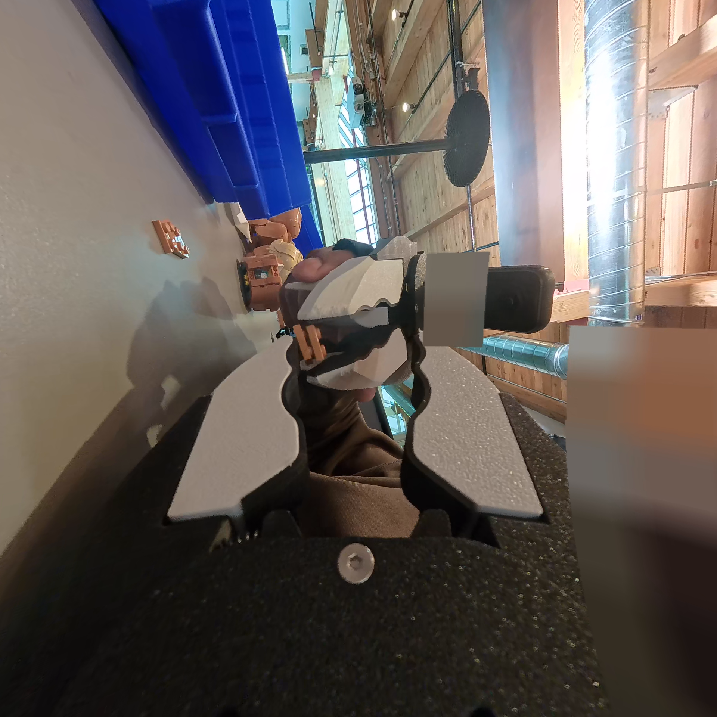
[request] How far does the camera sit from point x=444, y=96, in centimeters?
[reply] 375.8 cm
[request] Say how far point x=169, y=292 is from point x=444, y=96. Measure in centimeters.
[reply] 498.2 cm
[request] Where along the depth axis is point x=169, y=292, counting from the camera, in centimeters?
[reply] 15.6 cm
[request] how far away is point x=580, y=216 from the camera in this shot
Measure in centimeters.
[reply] 205.3 cm
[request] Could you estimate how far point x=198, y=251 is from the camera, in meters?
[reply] 0.222 m
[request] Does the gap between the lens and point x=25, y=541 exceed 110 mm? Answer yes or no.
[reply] No
